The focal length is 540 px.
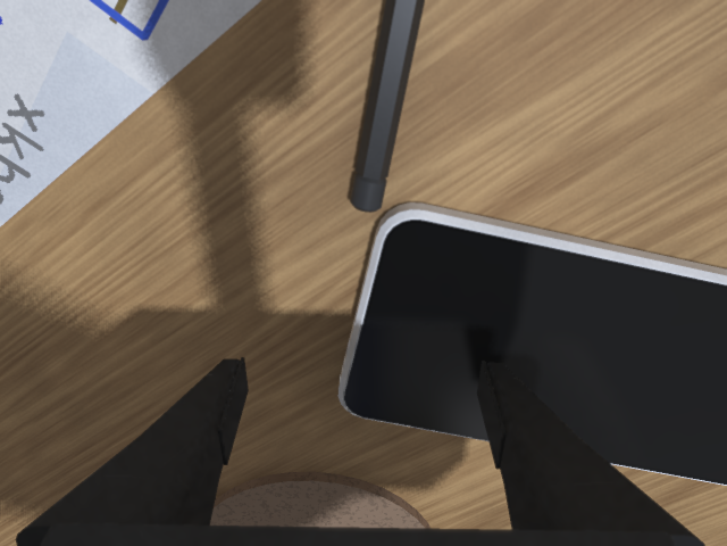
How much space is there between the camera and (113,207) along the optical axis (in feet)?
0.48

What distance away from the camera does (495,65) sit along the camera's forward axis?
4.96 inches

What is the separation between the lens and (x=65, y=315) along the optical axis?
163mm

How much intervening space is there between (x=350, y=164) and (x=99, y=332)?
9.5 cm

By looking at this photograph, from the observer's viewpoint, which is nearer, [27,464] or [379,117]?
[379,117]

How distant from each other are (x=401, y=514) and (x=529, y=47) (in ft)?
0.52

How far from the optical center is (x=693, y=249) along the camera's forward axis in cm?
14.6

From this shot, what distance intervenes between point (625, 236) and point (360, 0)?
91 millimetres

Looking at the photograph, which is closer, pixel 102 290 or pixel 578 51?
pixel 578 51

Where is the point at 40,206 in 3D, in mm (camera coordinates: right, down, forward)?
(-88, -18, 146)

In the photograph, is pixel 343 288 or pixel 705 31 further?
pixel 343 288

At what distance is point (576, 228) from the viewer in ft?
0.47

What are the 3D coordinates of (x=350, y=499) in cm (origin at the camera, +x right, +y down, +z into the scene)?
(-0.5, 8.1, 19.2)

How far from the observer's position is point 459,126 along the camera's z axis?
0.436 ft

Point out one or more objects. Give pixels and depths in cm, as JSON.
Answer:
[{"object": "pencil", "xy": [385, 101], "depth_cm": 12.3}, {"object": "phone", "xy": [546, 324], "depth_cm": 15.0}]

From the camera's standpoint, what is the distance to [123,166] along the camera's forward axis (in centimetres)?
14.0

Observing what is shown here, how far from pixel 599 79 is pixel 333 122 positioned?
6.4 cm

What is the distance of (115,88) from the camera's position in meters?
0.13
